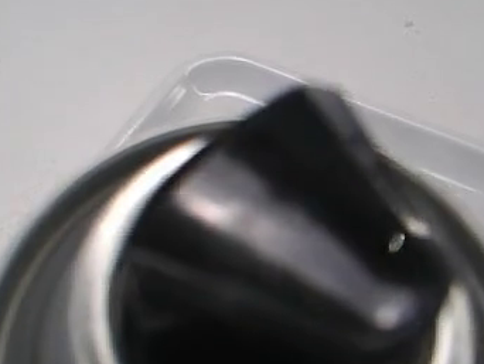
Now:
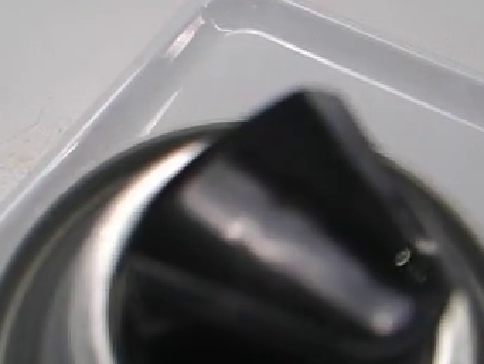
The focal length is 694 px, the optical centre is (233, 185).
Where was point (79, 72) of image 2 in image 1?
[77, 137]
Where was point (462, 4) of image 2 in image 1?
[420, 62]
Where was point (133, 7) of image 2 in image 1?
[125, 76]
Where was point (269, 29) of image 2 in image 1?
[246, 91]
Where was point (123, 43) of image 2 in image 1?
[116, 109]
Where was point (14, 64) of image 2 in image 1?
[19, 132]
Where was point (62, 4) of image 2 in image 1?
[61, 76]
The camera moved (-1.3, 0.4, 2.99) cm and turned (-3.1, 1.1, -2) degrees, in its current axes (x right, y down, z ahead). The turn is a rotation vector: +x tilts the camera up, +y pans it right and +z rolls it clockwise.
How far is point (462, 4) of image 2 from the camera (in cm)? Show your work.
Same point in image 1: (420, 62)
Lens distortion: small
Without the rotation = (420, 62) rotated by (3.1, -1.1, 2) degrees = (413, 30)
Parallax in x = 413 − 462 = -49 px
Pixels from centre = 413 − 233 = 180 px
Depth = (focal length × move right − pixels from centre × move ahead) ÷ parallax = (694 × (-1.3) − 180 × 2.99) ÷ (-49) = (-902.2 − 538.2) ÷ (-49) = -1440.4 ÷ (-49) = 29.4 cm
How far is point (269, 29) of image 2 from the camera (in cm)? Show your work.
Same point in image 1: (246, 91)
Lens distortion: small
Without the rotation = (246, 91) rotated by (3.1, -1.1, 2) degrees = (237, 53)
Parallax in x = 237 − 269 = -32 px
Pixels from centre = 237 − 233 = 4 px
Depth = (focal length × move right − pixels from centre × move ahead) ÷ parallax = (694 × (-1.3) − 4 × 2.99) ÷ (-32) = (-902.2 − 11.96) ÷ (-32) = -914.16 ÷ (-32) = 28.6 cm
